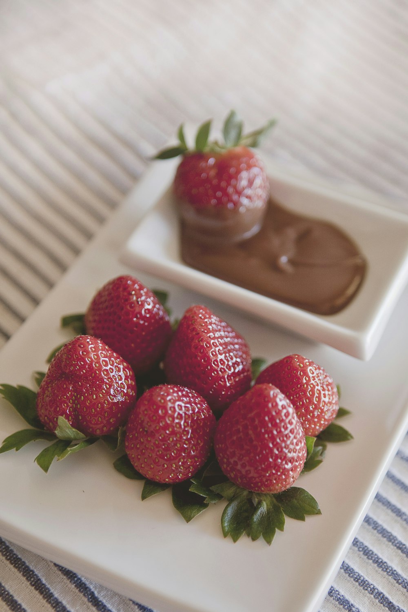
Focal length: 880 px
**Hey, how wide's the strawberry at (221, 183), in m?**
Maybe 0.04 m.

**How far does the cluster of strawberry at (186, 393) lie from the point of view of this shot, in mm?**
The depth is 302 mm.

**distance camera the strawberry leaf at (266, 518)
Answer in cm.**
30 cm, roughly.

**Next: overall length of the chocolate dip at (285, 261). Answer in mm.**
Maybe 84 mm.

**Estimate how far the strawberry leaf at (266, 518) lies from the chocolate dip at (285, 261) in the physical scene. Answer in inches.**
approx 5 in

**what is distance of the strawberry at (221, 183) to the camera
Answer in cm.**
Close to 39 cm.

